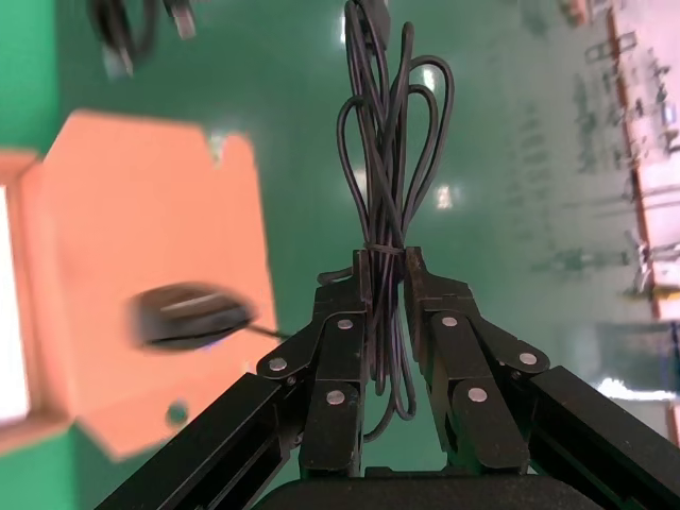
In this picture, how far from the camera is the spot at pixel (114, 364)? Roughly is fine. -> Approx. 43 centimetres.
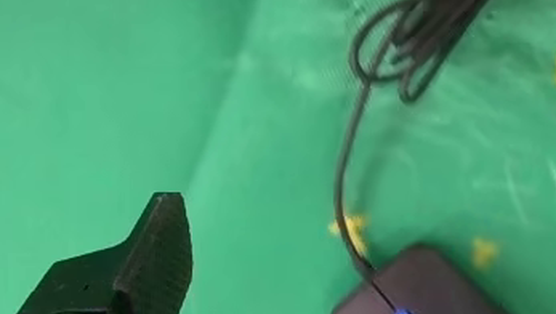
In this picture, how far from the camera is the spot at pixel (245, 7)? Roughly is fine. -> Approx. 24 centimetres.
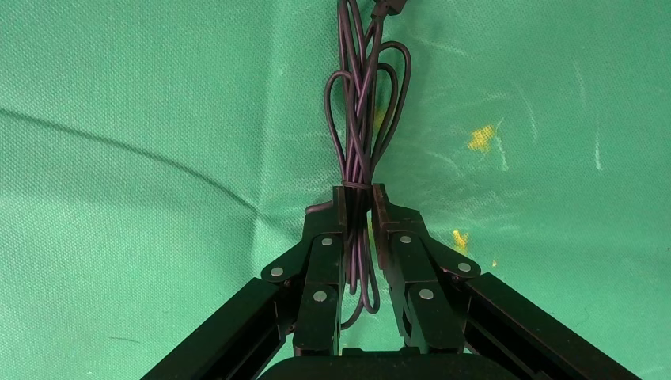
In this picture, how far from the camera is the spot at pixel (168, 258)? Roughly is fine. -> Approx. 18 centimetres.
